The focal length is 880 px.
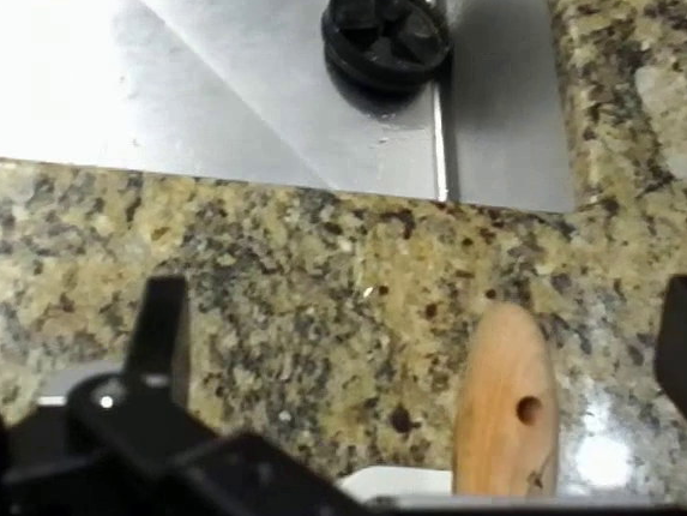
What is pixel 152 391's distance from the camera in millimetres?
114

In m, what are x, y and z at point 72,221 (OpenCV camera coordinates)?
(-0.106, -0.014, 0.334)

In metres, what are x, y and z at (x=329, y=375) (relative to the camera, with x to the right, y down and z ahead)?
(-0.006, 0.045, 0.343)

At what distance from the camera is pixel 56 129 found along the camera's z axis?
515 mm

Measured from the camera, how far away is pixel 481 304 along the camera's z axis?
371 mm

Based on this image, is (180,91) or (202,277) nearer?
(202,277)

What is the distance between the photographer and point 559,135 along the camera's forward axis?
437 millimetres

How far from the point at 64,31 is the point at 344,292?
0.981 feet

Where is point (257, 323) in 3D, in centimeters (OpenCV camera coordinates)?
(-3.4, 2.5, 34.1)

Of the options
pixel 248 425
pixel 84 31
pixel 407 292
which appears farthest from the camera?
pixel 84 31

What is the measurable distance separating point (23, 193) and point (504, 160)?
0.892 ft

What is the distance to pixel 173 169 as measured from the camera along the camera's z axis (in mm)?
528

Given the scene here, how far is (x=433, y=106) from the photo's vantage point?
0.589 meters

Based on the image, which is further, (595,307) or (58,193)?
(595,307)

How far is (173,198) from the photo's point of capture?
348mm

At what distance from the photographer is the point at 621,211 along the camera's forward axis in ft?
1.333

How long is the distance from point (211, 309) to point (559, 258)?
6.05 inches

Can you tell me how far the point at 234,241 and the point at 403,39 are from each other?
277 millimetres

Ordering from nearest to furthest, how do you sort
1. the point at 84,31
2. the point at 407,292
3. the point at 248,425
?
the point at 248,425
the point at 407,292
the point at 84,31

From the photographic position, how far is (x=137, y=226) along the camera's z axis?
0.340m

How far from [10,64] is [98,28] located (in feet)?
0.202

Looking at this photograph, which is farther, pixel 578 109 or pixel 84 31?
pixel 84 31

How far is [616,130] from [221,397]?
227mm
